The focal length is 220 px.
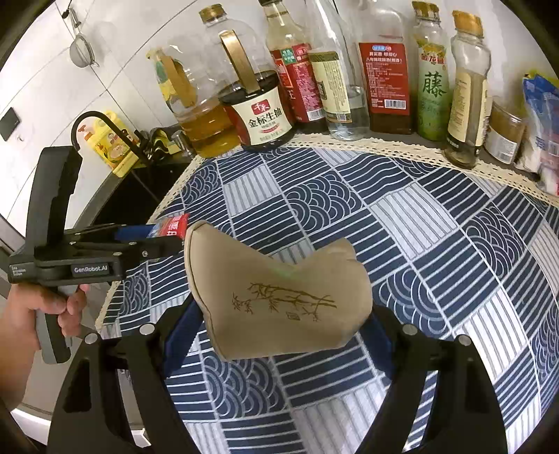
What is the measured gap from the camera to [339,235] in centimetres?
20.5

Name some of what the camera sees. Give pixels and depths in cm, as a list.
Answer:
- squashed tan paper cup (276, 293): 7.9 cm

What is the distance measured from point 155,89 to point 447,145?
0.657 m

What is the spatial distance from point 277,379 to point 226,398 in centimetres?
5.4

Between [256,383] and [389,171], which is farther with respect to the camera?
[389,171]

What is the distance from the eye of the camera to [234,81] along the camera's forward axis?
10.86 inches

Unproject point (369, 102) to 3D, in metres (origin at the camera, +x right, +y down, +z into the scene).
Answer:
(0.127, -0.178, 0.237)

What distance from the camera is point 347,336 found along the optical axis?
79mm

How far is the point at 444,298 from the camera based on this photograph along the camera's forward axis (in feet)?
0.437

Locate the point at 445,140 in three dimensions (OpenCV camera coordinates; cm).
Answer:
(23.4, -12.8, 21.0)

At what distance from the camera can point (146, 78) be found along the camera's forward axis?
0.388m

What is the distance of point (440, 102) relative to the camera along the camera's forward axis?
0.175 m

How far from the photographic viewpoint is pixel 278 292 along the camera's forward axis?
0.078 metres

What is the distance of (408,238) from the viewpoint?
0.175 m

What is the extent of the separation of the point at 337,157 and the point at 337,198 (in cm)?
7.2

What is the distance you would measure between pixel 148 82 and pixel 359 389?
734 millimetres

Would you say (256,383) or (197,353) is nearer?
(256,383)

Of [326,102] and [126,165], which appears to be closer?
[326,102]
